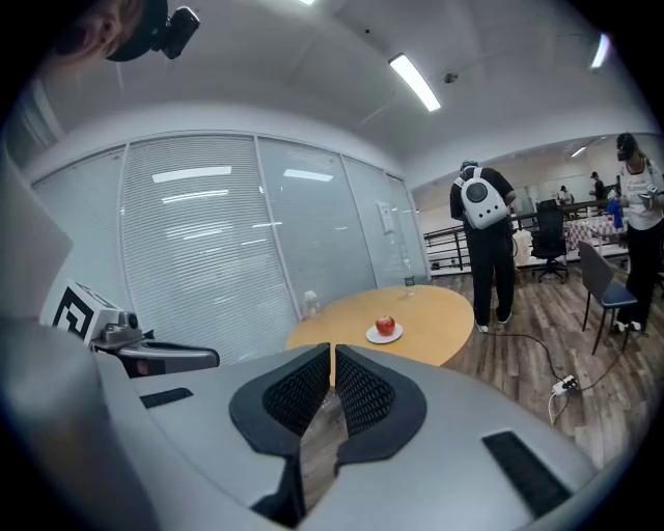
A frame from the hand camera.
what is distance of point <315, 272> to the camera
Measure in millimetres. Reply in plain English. The distance from the camera to point <315, 272> is 1351 millimetres.
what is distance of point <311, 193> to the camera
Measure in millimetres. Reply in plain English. The distance from the camera to point <311, 193> is 1415 millimetres.
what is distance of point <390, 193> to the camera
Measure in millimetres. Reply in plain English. The distance from the camera to point <390, 193> is 2496 millimetres.
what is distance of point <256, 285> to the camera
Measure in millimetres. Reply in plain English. The distance from the camera to point <256, 285> is 1032 millimetres.
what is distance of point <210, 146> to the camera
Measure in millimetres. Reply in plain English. The distance from the camera to point <210, 146> is 846 millimetres.
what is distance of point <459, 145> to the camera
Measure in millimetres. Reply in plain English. The distance from the camera to point <459, 145> is 2093 millimetres.
